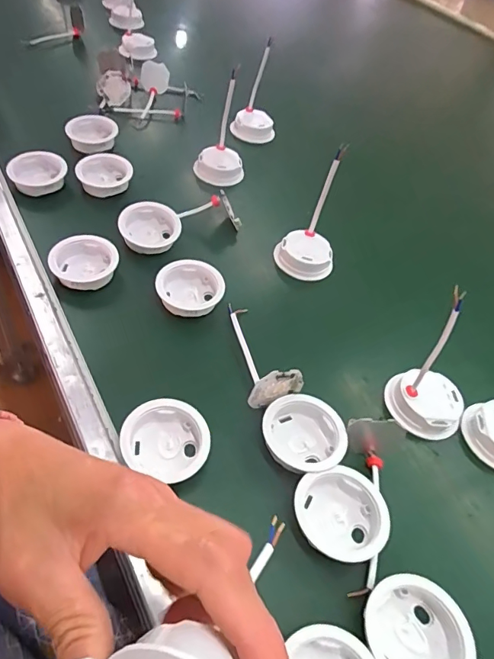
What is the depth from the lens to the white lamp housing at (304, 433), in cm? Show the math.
Edge pixels: (262, 433), (346, 433)
True size across the line of sight ≈ 7.5 cm
Size in pixels = 346 − 262 = 84 px
Focal length ≈ 460 px
Depth = focal length × true size / size in pixels = 460 × 7.5 / 84 = 41.1 cm
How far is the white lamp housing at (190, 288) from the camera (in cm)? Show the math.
Edge pixels: (155, 288), (225, 288)
True size across the line of sight ≈ 7.7 cm
Size in pixels = 225 − 155 = 70 px
Depth = focal length × true size / size in pixels = 460 × 7.7 / 70 = 50.6 cm
